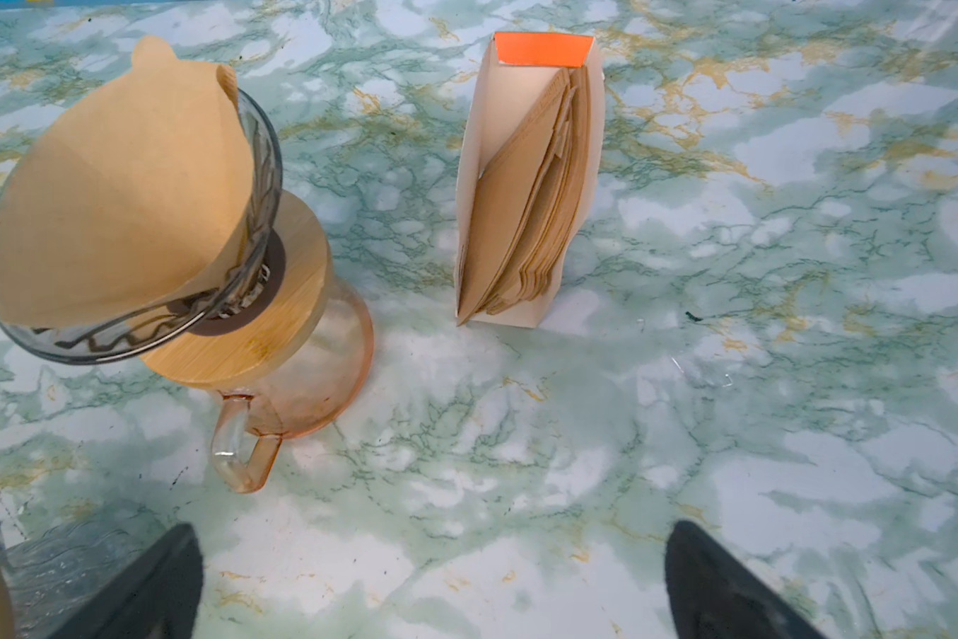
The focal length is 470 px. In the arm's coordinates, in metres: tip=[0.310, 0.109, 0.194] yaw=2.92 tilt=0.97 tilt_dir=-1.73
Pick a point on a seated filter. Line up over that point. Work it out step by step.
Seated filter: pixel (125, 195)
Spot straight below the gripper: (463, 552)
Gap right in the image ≈ -0.130 m
Gap up in the image ≈ 0.123 m
Image right, in the arm's axes = (cos(yaw), sin(yaw)) = (cos(2.92), sin(2.92)) = (-0.976, 0.220)
Image up, in the arm's axes = (-sin(yaw), cos(yaw)) = (-0.220, -0.976)
Move = gap right × image right + gap up × image up = -0.130 × (-0.976, 0.220) + 0.123 × (-0.220, -0.976) = (0.100, -0.149) m
Goal = tip + move = (0.310, 0.109) + (0.100, -0.149) = (0.410, -0.040) m
Length of the move = √(0.100² + (-0.149)²) = 0.179 m
Lined up before the move (within 0.02 m)? 0.179 ≥ 0.02, so no
